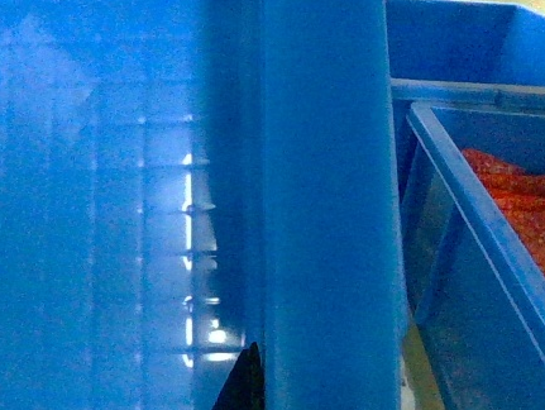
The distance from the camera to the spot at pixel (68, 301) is 8 inches.
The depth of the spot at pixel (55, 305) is 8 inches.
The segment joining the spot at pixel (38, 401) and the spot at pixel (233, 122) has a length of 6 inches.
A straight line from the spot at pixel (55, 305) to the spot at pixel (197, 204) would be 3 inches long.
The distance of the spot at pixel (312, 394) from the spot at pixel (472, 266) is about 13 inches.
